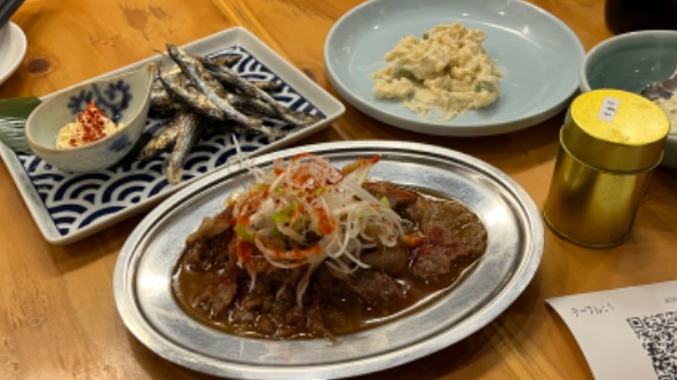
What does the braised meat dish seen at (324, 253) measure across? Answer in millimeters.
Around 97 mm across.

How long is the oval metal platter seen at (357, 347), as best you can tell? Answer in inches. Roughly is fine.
I make the oval metal platter seen at (357, 347) about 9 in.

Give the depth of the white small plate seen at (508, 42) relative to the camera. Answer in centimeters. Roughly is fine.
About 68 cm.

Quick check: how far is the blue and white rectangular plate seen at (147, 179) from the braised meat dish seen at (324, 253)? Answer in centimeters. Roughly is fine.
Around 14 cm.

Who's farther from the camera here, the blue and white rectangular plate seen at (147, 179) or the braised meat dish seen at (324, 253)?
It would be the blue and white rectangular plate.

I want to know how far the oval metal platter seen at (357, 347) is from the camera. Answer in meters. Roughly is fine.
The camera is 0.48 m from the oval metal platter seen at (357, 347).

